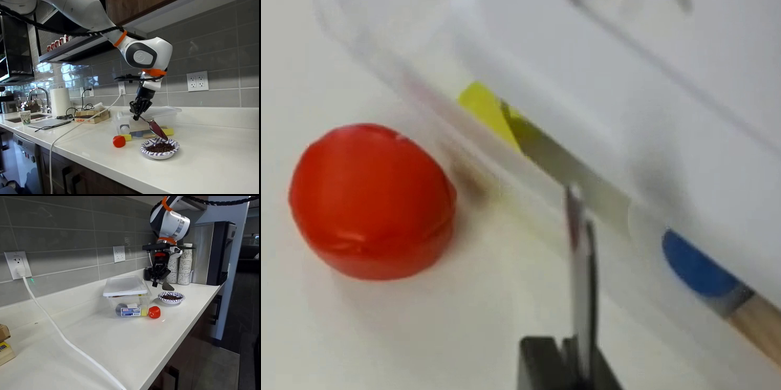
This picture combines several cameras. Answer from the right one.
the red ball @ column 370, row 198 - width:
61 millimetres
the red ball @ column 370, row 198 depth value:
258 millimetres
